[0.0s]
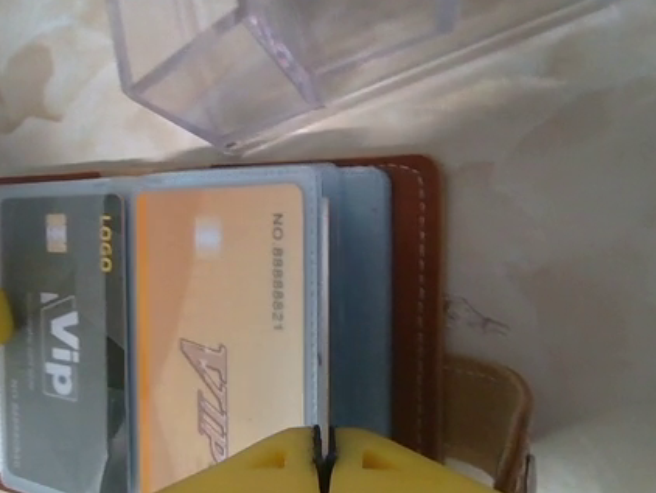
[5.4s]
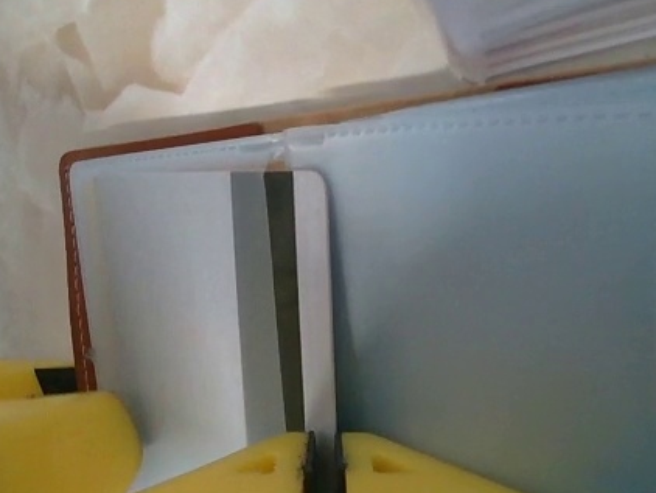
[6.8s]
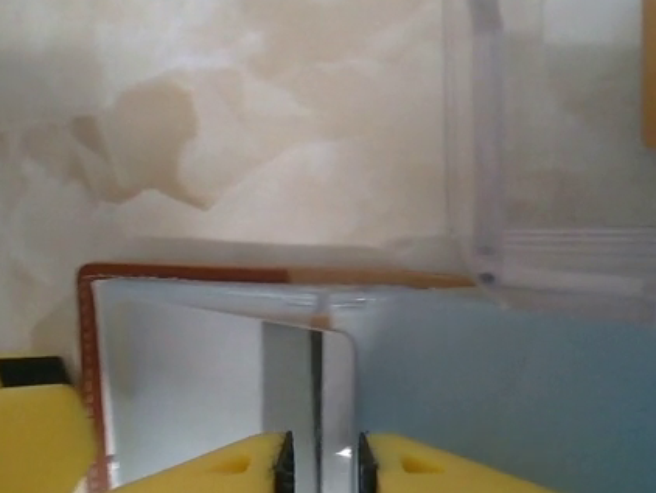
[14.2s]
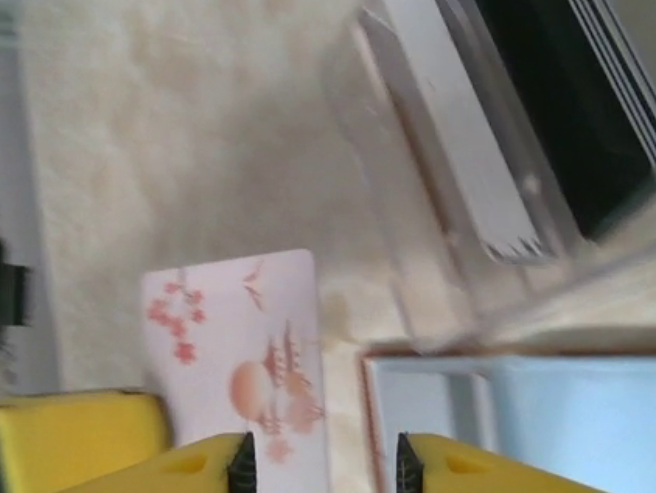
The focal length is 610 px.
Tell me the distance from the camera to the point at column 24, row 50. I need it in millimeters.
Around 732 mm.
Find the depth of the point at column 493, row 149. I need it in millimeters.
Around 135 mm.
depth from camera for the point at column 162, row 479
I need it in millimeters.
Around 75 mm.
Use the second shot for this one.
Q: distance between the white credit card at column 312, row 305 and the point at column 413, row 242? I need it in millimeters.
Around 19 mm.
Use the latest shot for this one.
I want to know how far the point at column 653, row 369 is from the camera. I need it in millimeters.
Around 176 mm.
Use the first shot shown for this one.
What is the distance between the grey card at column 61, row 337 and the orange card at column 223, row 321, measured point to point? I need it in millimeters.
Around 62 mm.
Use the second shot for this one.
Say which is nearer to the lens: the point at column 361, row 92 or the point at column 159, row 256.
The point at column 361, row 92.
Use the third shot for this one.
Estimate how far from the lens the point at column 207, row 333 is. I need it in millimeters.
Around 124 mm.
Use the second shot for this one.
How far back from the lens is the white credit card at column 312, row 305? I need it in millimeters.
Around 89 mm.
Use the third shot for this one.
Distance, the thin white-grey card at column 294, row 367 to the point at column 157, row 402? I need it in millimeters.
Around 39 mm.
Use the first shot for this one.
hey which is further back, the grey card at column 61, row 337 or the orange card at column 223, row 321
The grey card.
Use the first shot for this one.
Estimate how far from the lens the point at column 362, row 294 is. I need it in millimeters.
Around 124 mm.
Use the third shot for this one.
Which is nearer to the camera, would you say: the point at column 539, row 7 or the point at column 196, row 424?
The point at column 539, row 7.
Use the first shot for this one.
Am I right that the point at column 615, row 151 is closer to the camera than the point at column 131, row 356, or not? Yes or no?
Yes.
